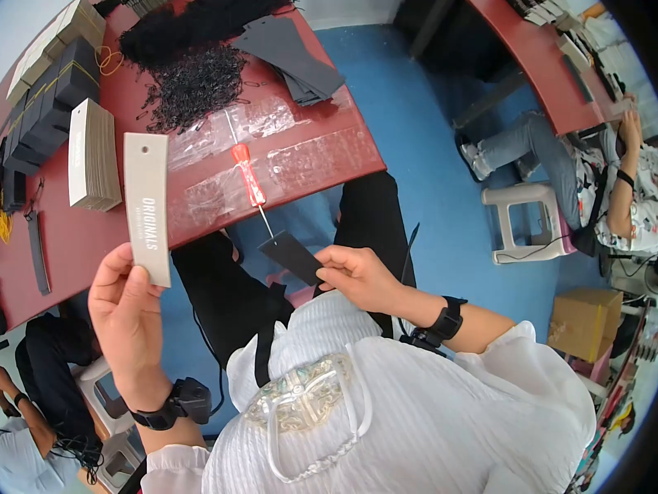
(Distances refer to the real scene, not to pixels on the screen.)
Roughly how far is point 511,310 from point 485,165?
0.71 meters

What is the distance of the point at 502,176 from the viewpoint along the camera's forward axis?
3.298 ft

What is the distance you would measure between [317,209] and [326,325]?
63.0 centimetres

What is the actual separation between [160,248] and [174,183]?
0.10 meters

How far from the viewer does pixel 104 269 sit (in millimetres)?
143

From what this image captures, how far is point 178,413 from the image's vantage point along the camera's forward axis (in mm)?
194

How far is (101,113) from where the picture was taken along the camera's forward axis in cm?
17.5

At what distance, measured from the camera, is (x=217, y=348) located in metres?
0.41

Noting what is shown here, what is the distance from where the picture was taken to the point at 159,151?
0.387 ft

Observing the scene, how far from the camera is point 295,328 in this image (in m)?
0.36

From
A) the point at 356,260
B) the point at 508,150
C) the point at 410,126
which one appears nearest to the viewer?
the point at 356,260

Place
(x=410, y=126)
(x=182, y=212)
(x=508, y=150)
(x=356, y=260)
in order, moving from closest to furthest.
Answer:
(x=182, y=212) < (x=356, y=260) < (x=508, y=150) < (x=410, y=126)

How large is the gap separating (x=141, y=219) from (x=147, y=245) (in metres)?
0.02

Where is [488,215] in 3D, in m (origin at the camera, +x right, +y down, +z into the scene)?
(0.801, -0.151, 1.076)

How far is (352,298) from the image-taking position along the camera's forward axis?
11.13 inches

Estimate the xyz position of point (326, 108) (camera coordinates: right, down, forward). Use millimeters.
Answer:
(1, -143, 233)

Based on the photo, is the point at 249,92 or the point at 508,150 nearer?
the point at 249,92

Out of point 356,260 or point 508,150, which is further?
point 508,150

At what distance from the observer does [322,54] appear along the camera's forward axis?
0.729ft

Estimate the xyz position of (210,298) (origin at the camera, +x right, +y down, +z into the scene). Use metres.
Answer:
(-0.226, 0.101, 0.444)

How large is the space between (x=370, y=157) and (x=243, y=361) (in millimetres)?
363

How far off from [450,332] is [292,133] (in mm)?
293

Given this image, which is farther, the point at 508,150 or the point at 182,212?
the point at 508,150
